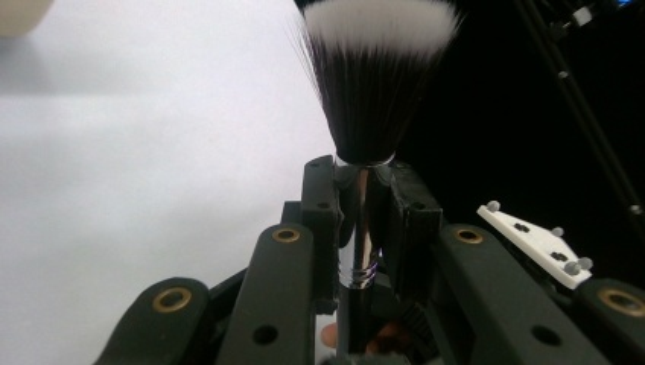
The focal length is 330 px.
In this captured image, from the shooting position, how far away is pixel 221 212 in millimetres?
227

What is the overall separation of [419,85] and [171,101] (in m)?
0.203

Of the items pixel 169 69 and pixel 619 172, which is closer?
pixel 169 69

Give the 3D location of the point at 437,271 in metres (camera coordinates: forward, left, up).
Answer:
(0.077, -0.027, -0.021)

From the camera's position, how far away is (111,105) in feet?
0.637

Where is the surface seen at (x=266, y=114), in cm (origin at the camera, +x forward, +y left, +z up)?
(31.9, 5.4, 6.6)

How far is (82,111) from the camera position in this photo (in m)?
0.179

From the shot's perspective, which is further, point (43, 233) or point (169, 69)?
point (169, 69)

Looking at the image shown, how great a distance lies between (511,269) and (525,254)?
0.137 meters

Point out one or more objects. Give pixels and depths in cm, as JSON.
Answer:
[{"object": "makeup brush", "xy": [378, 84], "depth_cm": 7.8}]

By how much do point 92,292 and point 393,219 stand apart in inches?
5.65

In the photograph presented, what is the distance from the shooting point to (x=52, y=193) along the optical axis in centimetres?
15.2

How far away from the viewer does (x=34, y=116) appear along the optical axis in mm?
159

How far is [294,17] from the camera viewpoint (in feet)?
1.544

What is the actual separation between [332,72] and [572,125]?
3.094 feet

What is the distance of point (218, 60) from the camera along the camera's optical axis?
294mm

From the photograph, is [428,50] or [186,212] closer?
[428,50]

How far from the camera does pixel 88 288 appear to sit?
0.487ft
